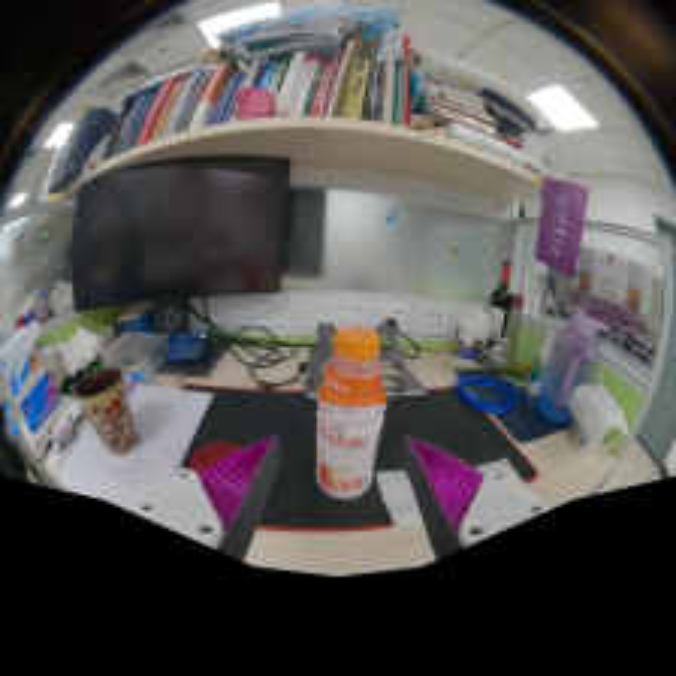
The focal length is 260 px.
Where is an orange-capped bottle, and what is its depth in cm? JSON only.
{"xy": [351, 396], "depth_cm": 20.9}
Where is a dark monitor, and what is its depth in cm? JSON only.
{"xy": [191, 227], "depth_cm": 46.4}
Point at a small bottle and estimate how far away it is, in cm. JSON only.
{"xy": [502, 300], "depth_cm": 61.9}
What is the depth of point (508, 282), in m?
0.605
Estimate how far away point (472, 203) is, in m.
0.604
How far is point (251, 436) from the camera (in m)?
0.356
